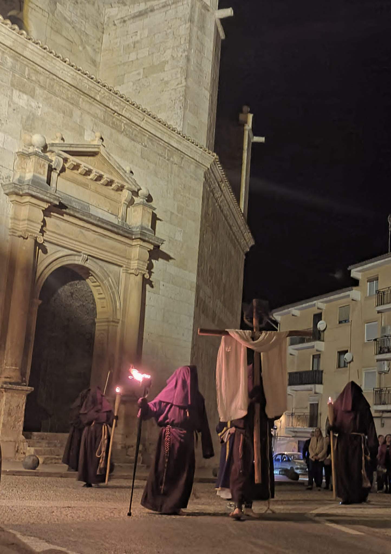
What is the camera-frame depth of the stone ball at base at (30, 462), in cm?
1051.6
